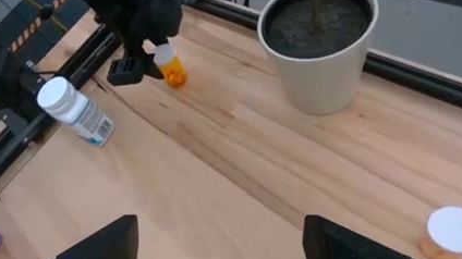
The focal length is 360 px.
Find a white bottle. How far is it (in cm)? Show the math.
Position in the image: (67, 105)
Opposite edges: (43, 85), (107, 138)
Size in pixels = √((107 - 43)² + (138 - 85)²) = 83 px
Real size ≈ 9.0 cm
Distance from the camera = focal length · real size / size in pixels = 360 · 9.0 / 83 = 39.0 cm
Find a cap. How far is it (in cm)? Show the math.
Position in the image: (453, 224)
Opposite edges: (456, 207), (456, 251)
Size in pixels = 251 - 207 = 44 px
Real size ≈ 4.3 cm
Distance from the camera = focal length · real size / size in pixels = 360 · 4.3 / 44 = 35.2 cm
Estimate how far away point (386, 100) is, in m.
0.48
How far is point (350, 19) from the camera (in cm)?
41.5
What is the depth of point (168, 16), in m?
0.48
